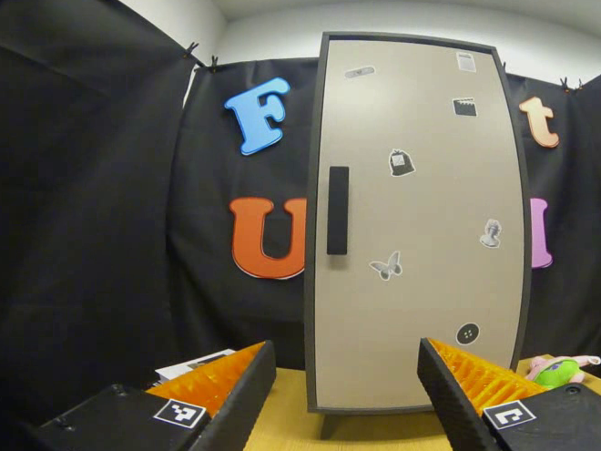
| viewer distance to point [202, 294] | 1.114 m |
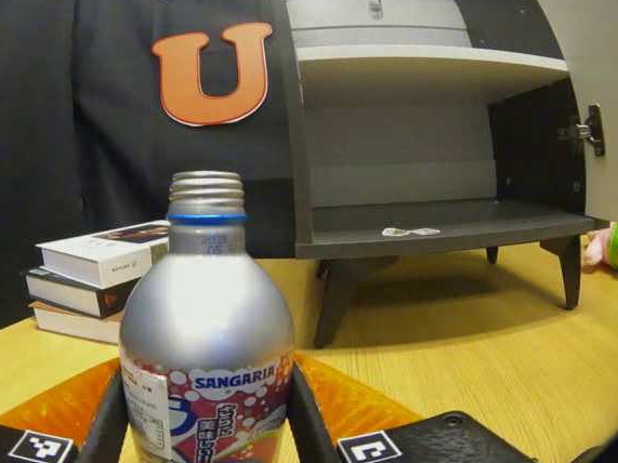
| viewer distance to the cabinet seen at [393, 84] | 0.377 m |
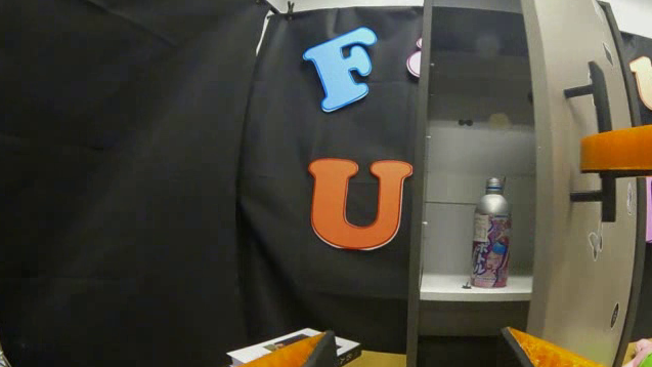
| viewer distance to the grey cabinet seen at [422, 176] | 0.461 m |
